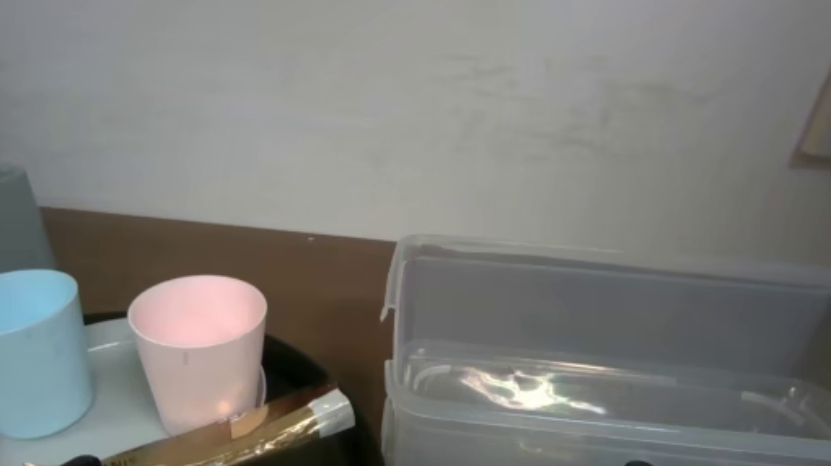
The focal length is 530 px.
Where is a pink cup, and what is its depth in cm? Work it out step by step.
Position in the image: (197, 315)
Endpoints: (185, 277), (231, 414)
Apparent span = √((231 − 185)² + (414 − 277)²) = 145 px
True span ≈ 9.0 cm
Distance from the camera = focal length × true span ÷ apparent span = 530 × 9.0 ÷ 145 = 32.9 cm
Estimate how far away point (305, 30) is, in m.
0.538
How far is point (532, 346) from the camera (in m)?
0.409
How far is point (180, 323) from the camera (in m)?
0.328
